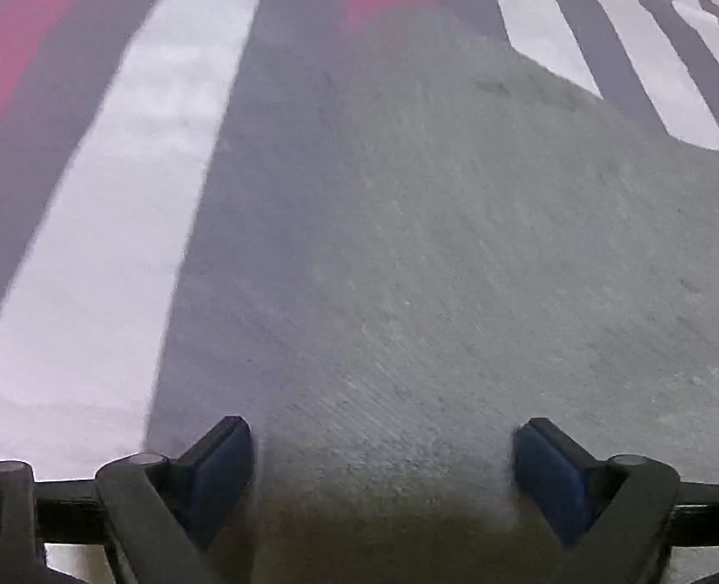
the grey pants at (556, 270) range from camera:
183 millimeters
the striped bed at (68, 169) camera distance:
211 millimeters
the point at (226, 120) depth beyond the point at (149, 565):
176 millimeters
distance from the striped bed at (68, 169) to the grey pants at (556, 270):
175 millimeters
